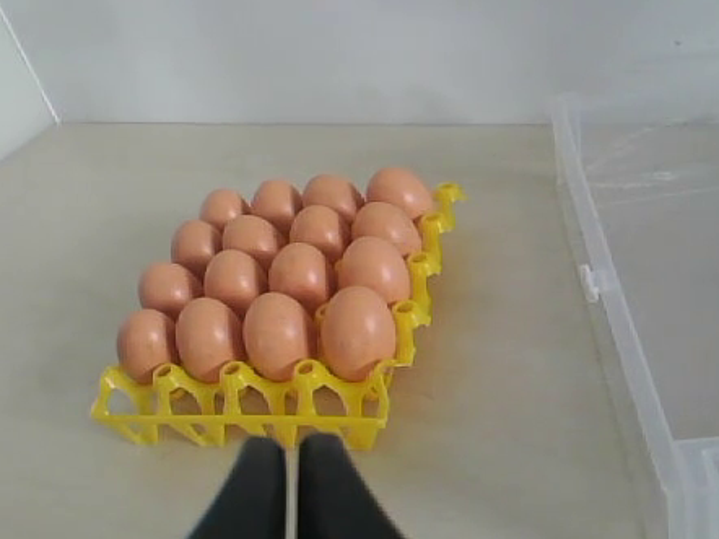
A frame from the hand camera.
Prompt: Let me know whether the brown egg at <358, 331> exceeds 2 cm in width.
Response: yes

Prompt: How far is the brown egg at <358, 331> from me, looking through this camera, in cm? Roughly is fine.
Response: approx. 45 cm

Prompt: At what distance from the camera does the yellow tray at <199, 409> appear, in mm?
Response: approx. 496 mm

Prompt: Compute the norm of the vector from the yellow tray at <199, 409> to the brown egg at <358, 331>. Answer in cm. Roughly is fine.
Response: approx. 12 cm

